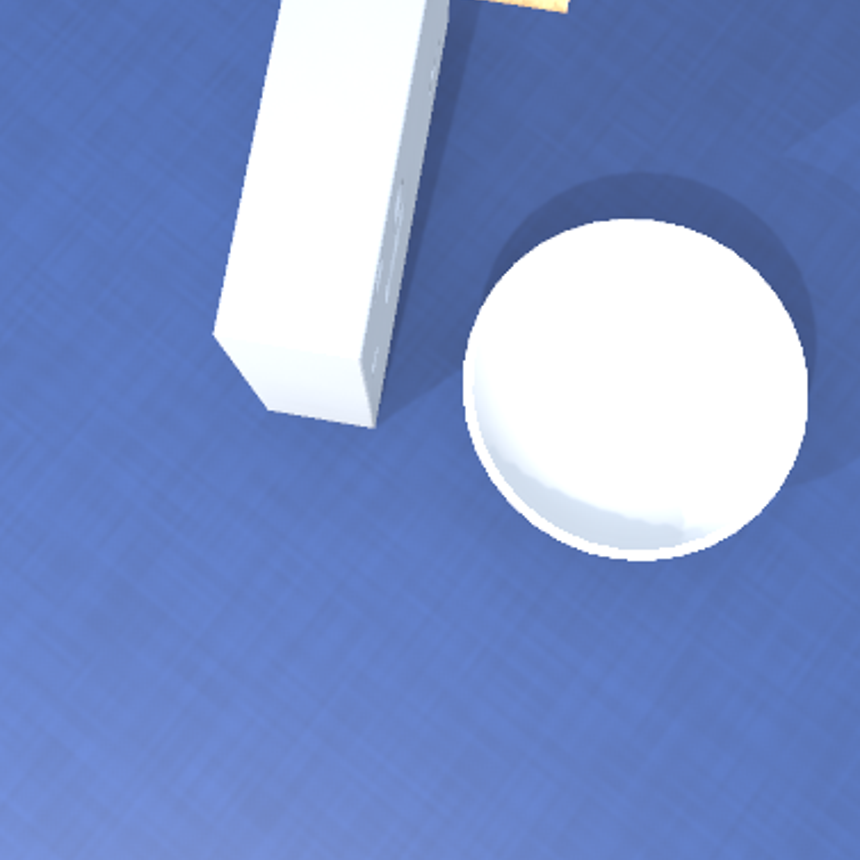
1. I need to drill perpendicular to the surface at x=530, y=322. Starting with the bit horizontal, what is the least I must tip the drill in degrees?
56
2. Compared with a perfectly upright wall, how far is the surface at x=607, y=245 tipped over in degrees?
41
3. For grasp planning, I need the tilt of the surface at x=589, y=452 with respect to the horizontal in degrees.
0
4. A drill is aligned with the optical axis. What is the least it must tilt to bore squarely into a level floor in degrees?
7
